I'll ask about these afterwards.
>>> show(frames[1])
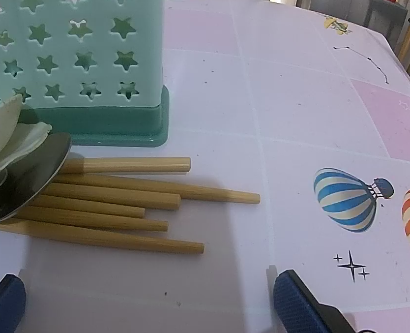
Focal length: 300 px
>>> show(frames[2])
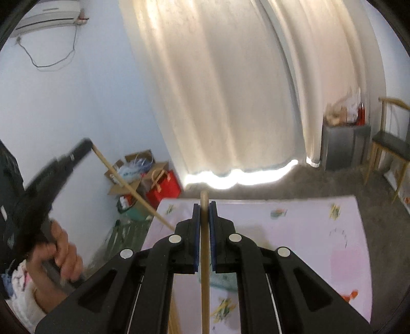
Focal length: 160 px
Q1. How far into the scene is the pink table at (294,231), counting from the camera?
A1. 37.3 cm

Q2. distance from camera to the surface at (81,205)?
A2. 108.4 cm

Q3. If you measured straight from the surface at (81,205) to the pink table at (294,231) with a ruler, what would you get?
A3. 154.0 cm

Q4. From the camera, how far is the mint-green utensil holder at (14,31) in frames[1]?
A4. 10.9 cm

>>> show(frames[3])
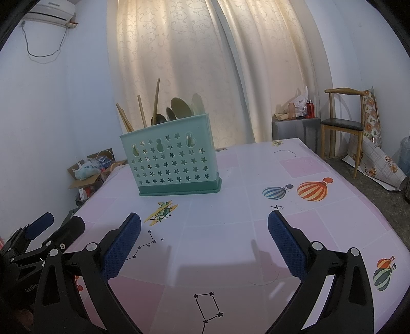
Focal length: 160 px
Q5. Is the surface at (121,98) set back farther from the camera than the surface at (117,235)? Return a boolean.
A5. true

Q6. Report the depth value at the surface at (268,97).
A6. 136.0 cm

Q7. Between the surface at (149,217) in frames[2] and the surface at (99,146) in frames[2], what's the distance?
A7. 88.9 cm

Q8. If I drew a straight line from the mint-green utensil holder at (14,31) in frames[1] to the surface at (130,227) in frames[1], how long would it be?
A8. 10.5 cm

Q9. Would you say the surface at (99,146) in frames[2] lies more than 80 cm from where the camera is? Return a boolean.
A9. true

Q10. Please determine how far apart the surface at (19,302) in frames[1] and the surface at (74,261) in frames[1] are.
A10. 3.0 cm

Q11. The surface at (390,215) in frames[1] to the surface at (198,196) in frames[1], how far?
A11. 11.6 cm

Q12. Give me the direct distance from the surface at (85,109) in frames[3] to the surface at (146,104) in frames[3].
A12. 69.7 cm

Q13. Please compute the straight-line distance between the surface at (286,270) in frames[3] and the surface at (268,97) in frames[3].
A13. 158.4 cm

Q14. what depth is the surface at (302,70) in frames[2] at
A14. 93.7 cm

